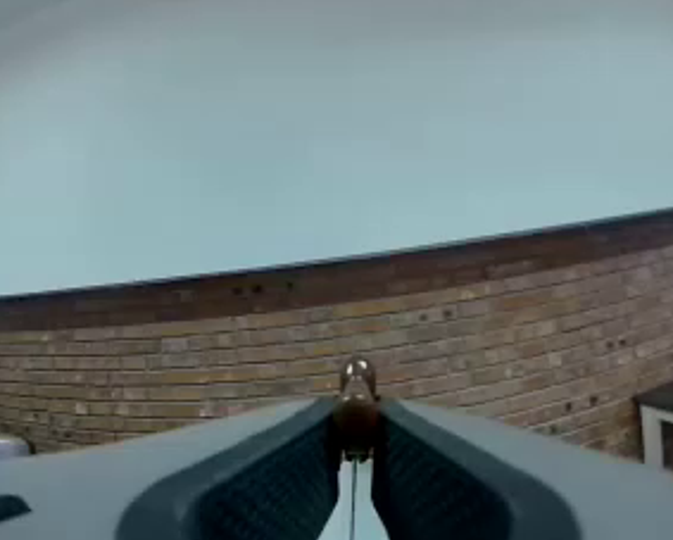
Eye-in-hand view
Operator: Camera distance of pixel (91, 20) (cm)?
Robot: about 139.0 cm
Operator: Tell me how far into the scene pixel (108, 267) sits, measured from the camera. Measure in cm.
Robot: about 117.4 cm
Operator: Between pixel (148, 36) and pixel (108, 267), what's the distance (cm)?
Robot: about 104.8 cm
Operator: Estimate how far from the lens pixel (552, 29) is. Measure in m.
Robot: about 1.153 m
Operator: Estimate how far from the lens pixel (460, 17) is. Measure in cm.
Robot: about 119.6 cm
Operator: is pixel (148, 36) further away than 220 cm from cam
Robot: no
